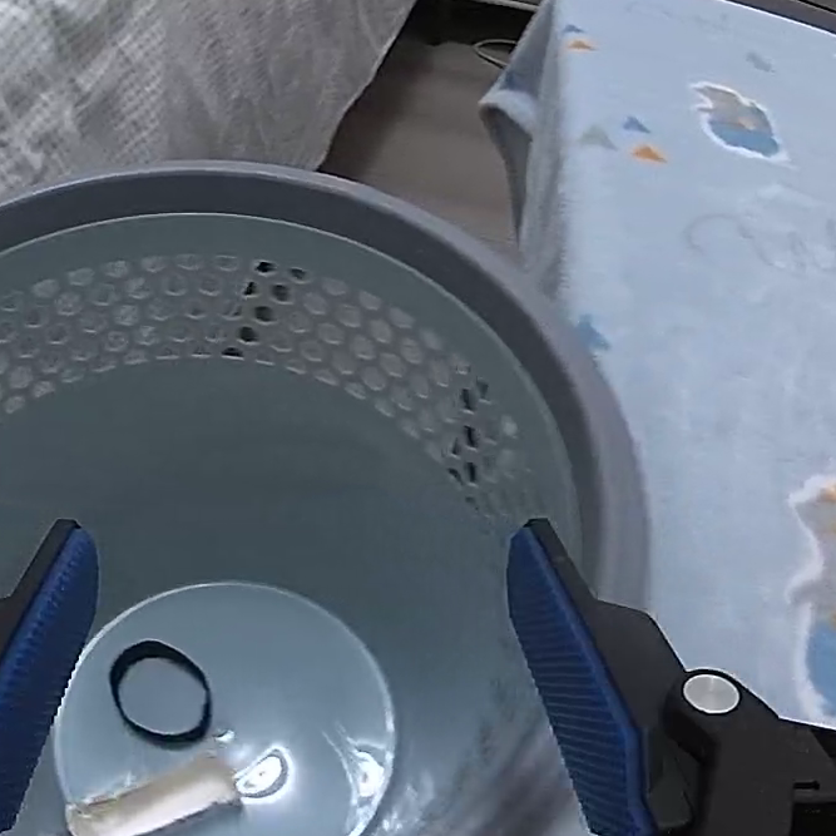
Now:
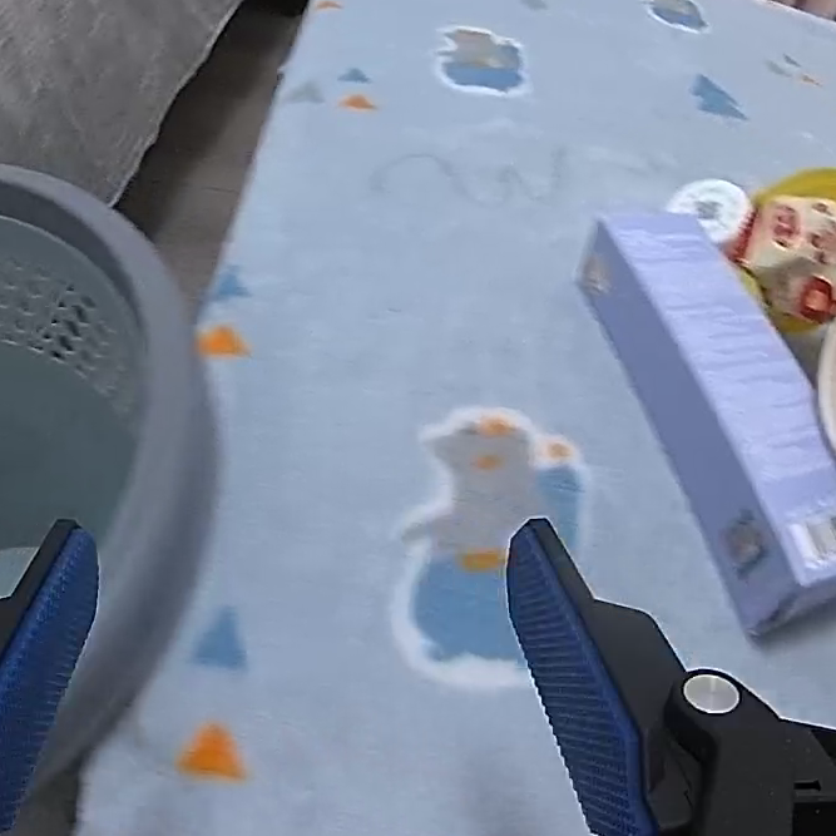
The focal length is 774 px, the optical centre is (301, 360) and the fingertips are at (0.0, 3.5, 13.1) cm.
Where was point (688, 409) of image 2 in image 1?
out of view
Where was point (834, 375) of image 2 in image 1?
out of view
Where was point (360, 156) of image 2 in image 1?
[667, 211]
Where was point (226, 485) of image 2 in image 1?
[651, 543]
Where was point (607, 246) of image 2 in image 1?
out of view
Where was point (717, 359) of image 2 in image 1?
out of view
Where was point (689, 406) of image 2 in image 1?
out of view
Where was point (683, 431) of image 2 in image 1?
out of view
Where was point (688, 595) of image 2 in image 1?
out of view
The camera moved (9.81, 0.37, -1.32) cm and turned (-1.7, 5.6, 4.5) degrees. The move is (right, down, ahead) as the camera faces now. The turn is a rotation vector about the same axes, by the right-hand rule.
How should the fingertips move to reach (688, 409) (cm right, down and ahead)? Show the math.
Match in image 1: out of view, so can't triangulate
Depth by eye ≈ 21.3 cm
Right of the camera ≈ 11.7 cm
Down from the camera ≈ 1.5 cm
Offset = (right, down, depth) - fingertips = (11.7, 1.5, 21.3) - (0.0, 3.5, 13.1) = (11.7, -2.0, 8.2) cm
Between the fingers? no
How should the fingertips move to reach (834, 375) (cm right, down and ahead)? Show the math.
Match in image 1: out of view, so can't triangulate
Depth by eye ≈ 19.2 cm
Right of the camera ≈ 16.0 cm
Down from the camera ≈ 0.4 cm
Offset = (right, down, depth) - fingertips = (16.0, 0.4, 19.2) - (0.0, 3.5, 13.1) = (16.0, -3.1, 6.1) cm
Between the fingers? no
